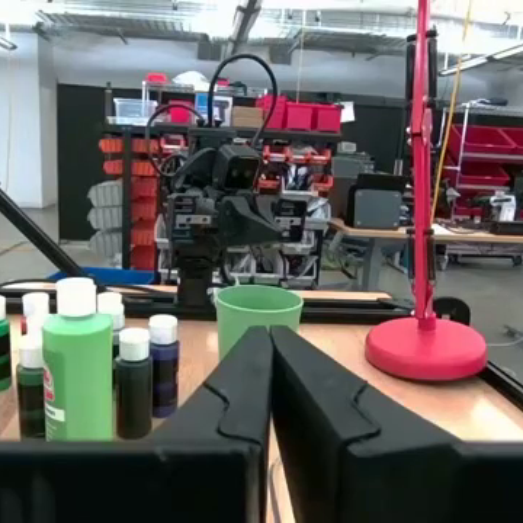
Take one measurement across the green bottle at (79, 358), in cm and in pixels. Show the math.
True span ≈ 4.5 cm
Endpoints: (44, 359), (110, 358)
Span in the image = √((110 - 44)² + (359 - 358)²) = 66 px
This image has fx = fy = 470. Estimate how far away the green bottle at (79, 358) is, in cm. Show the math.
Distance from the camera = focal length × true span / span in the image = 470 × 4.5 / 66 = 32.0 cm
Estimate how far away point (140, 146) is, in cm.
258.0
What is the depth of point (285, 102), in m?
2.232
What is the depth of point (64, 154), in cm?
425.6
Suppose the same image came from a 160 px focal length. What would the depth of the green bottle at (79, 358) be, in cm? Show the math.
Distance from the camera = focal length × true span / span in the image = 160 × 4.5 / 66 = 10.9 cm
